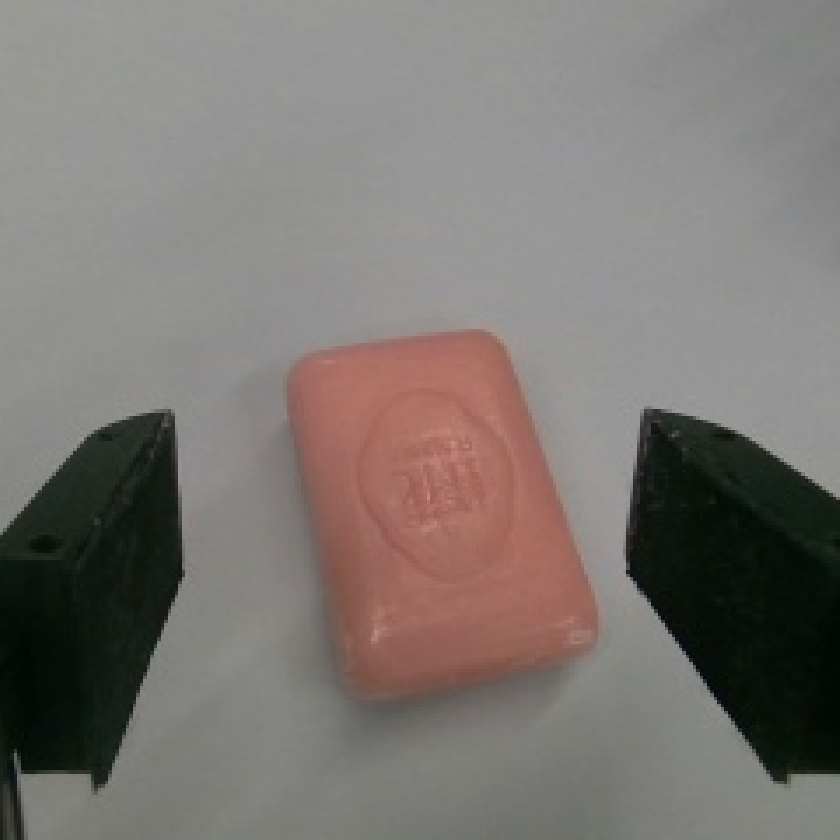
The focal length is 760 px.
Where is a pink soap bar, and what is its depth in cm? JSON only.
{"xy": [463, 596], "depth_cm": 15.3}
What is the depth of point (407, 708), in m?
0.162
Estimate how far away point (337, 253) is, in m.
0.216
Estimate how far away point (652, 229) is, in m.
0.222
